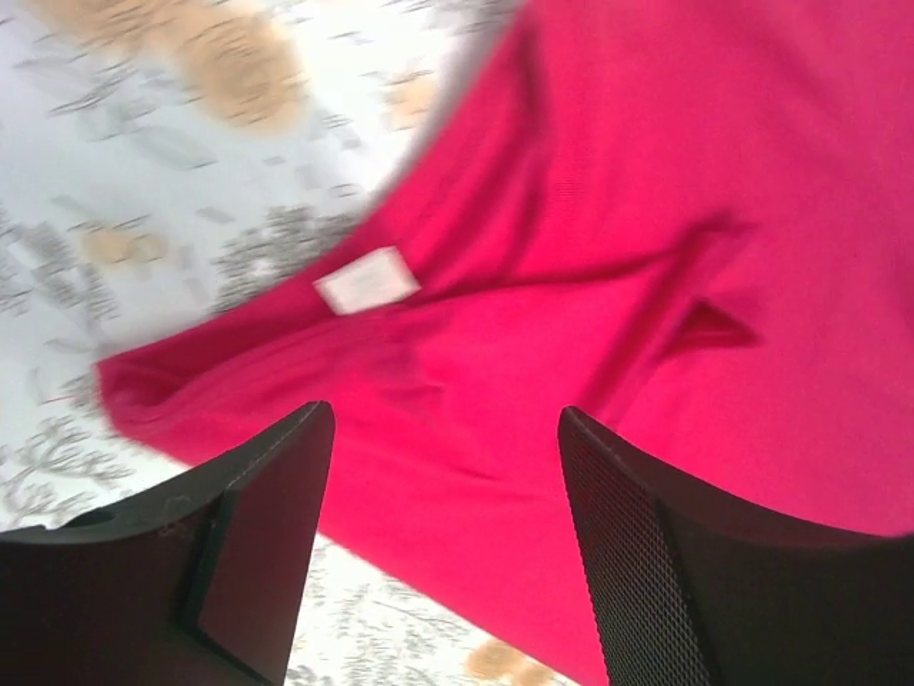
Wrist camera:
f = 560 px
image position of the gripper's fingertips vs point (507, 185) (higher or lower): Lower.
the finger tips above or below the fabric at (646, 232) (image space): Below.
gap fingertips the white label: 71 mm.
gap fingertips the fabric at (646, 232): 122 mm.
